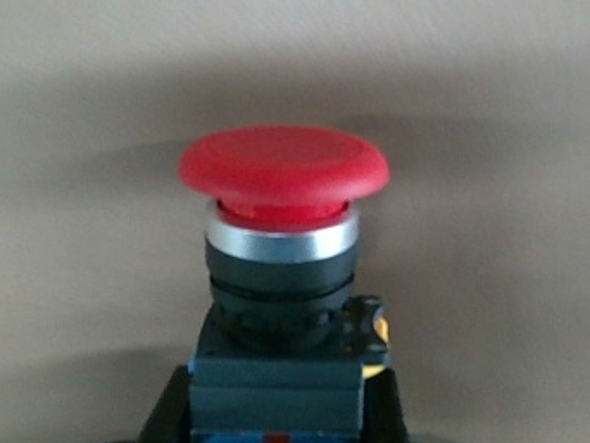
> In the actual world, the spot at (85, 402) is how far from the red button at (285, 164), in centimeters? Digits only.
9.3
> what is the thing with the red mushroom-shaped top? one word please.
button
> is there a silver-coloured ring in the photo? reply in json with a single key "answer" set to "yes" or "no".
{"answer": "yes"}
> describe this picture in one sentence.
a red mushroom-shaped push button with a silver collar and a black base stands in front of a plain greyish-beige background.
